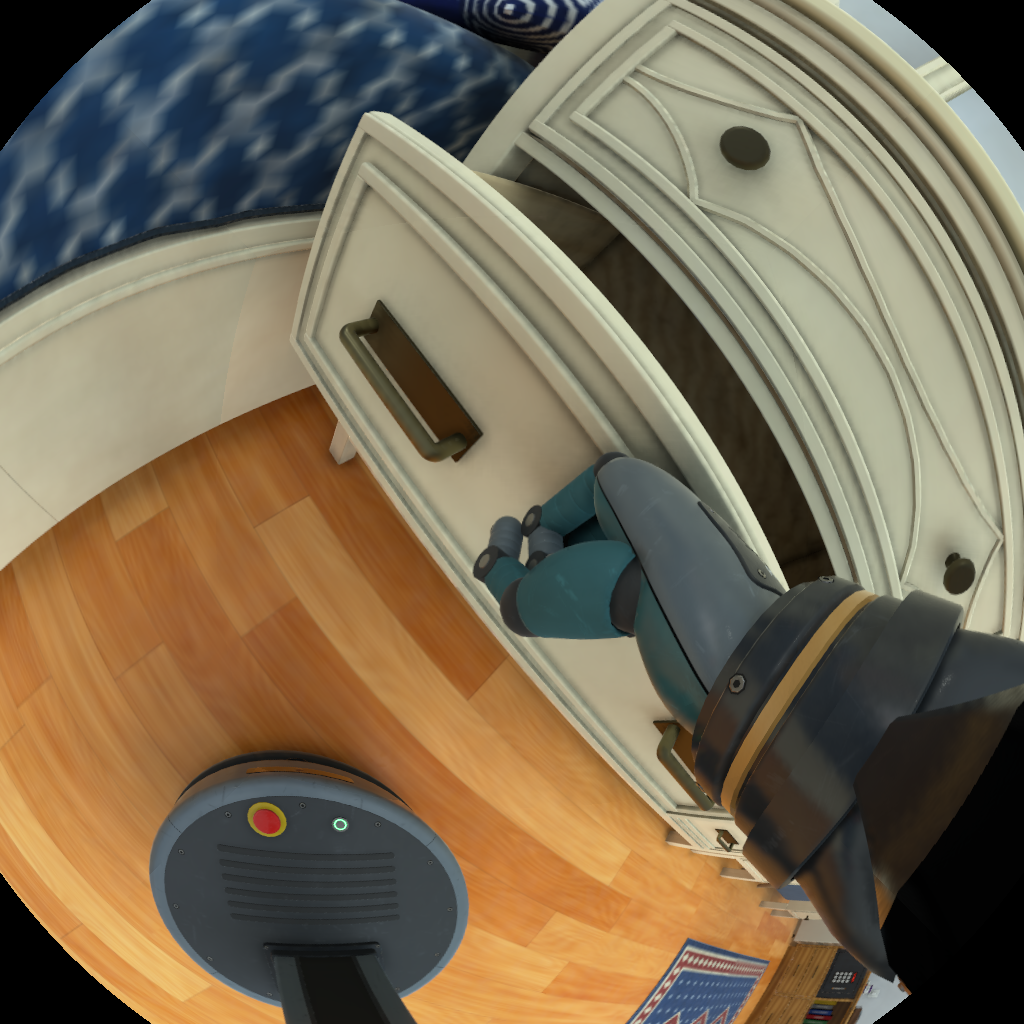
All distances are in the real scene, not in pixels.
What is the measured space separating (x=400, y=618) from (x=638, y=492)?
0.65 metres

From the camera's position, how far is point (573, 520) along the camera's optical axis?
0.509 ft

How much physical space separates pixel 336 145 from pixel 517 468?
16.15 inches

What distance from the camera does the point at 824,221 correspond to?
0.13m

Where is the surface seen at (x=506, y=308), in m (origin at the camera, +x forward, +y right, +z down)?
(0.155, -0.002, -0.093)

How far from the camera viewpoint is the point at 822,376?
7.45 inches

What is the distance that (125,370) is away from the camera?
10.01 inches

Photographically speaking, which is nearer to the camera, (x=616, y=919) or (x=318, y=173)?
(x=318, y=173)

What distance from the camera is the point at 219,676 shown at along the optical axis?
448 millimetres

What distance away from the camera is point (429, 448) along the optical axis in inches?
7.89

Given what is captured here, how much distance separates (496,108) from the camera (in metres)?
0.29

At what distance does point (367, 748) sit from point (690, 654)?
2.225 ft

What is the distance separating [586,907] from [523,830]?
1.234 feet

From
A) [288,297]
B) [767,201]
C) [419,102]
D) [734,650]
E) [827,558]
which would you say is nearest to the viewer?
[734,650]

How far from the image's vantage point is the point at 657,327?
0.52 m

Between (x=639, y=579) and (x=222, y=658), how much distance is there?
67.1 cm

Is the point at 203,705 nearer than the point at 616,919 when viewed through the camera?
Yes

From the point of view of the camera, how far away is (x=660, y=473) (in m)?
0.12

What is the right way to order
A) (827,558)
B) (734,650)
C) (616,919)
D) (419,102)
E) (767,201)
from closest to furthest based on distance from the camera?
(734,650) → (767,201) → (419,102) → (827,558) → (616,919)

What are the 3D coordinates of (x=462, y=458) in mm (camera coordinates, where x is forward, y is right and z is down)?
(232, -31, -33)

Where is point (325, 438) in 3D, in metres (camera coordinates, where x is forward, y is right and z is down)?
(0.717, -0.392, -0.155)

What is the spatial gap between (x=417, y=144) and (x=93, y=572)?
0.77 meters
